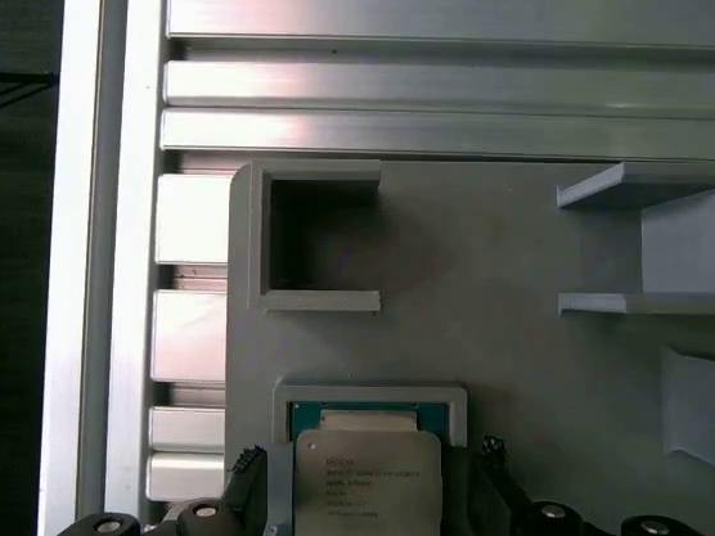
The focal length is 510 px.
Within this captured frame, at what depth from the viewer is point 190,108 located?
6.85 inches

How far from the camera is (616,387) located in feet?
0.547

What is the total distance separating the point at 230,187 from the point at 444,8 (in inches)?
3.77

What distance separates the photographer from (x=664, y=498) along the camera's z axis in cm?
16.6

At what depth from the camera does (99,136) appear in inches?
6.79

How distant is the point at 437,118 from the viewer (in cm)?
17.4

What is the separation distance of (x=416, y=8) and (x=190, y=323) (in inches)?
5.23

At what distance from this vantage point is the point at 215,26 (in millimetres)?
174

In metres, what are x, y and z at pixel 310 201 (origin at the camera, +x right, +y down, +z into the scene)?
(-0.015, -0.021, 0.158)

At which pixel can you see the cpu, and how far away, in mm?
(368, 483), 147 mm

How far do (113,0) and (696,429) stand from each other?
0.777 ft

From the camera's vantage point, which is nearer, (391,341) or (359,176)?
(359,176)

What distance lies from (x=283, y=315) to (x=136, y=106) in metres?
0.089

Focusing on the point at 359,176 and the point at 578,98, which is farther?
the point at 578,98

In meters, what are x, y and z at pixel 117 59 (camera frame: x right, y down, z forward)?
(-0.085, -0.074, 0.175)

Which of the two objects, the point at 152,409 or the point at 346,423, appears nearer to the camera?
the point at 346,423

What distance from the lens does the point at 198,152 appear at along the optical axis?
174mm

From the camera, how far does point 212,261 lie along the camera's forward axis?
0.171m
